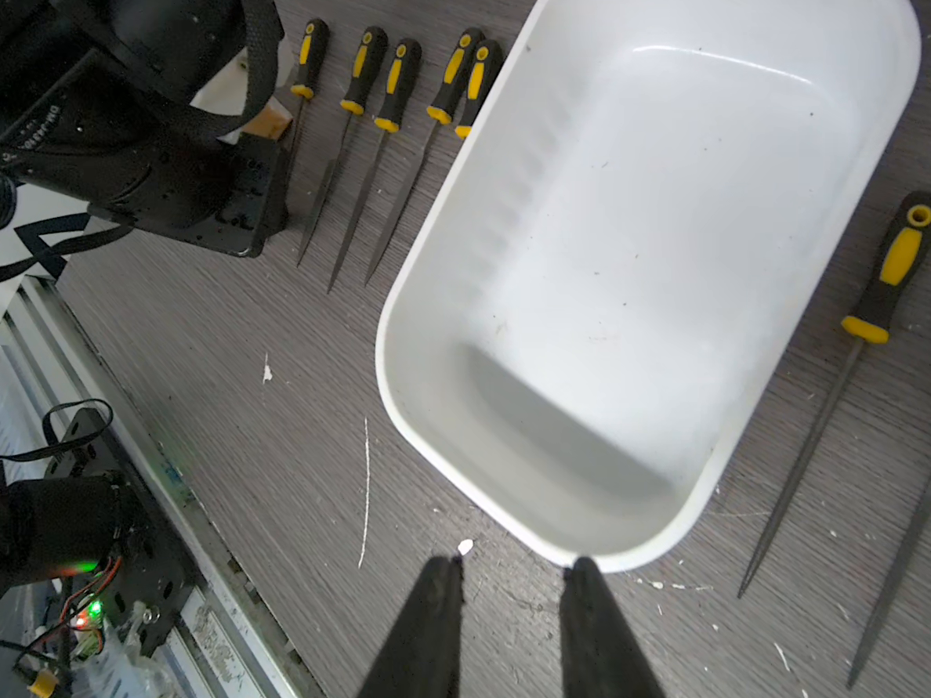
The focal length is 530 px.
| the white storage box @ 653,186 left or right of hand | right |
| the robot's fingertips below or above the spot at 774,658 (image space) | above |
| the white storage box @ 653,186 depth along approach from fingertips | 8.1 inches |
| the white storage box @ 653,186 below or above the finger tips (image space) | above |
